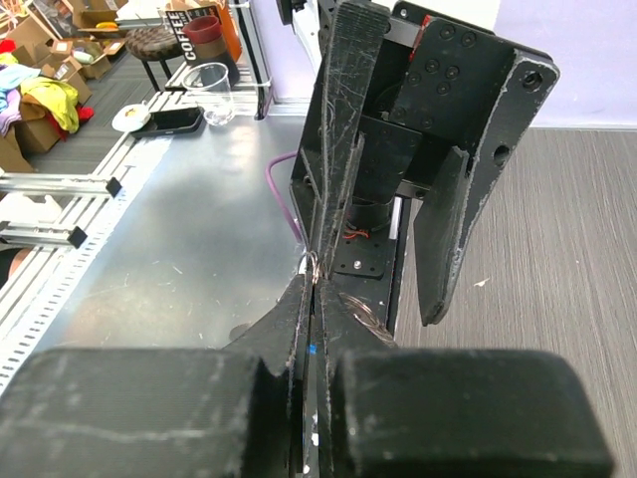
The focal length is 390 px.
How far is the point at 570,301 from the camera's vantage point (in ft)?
1.508

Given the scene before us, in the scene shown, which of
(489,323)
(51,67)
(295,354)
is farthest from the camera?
(51,67)

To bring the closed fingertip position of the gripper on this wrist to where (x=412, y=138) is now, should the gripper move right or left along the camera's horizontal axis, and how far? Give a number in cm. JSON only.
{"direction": "right", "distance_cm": 5.0}

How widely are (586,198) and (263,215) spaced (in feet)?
1.548

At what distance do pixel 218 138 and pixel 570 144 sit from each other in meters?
0.614

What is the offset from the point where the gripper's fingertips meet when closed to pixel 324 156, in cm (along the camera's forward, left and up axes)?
(1.5, -0.5, 5.2)

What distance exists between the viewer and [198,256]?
22.89 inches

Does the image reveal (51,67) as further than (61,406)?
Yes

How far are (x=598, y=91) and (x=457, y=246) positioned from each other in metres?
0.681

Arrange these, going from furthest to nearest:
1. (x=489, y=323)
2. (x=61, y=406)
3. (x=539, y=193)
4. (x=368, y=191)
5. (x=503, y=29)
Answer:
(x=503, y=29)
(x=539, y=193)
(x=489, y=323)
(x=368, y=191)
(x=61, y=406)

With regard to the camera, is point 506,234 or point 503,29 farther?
point 503,29

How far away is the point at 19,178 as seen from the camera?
732mm

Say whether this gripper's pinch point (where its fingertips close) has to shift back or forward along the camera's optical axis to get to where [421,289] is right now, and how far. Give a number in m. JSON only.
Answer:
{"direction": "forward", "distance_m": 0.038}

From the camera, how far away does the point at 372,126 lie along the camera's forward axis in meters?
0.196

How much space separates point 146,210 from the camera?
2.165 ft

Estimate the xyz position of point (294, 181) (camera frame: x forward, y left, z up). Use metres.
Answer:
(0.213, 0.014, 0.031)

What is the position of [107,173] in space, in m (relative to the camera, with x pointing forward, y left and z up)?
(0.739, 0.405, 0.124)

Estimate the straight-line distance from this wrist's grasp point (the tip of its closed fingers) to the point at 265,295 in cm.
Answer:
38.5

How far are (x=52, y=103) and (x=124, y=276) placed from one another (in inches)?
85.31

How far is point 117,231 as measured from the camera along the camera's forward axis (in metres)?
0.640

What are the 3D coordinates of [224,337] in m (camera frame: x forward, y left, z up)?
(0.494, 0.121, -0.125)

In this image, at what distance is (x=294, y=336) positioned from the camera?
0.088 m

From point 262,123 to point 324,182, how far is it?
0.641m

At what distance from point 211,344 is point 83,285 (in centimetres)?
24.5

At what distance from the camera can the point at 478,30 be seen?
0.169 meters

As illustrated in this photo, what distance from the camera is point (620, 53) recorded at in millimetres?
600

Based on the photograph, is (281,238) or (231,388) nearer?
(231,388)
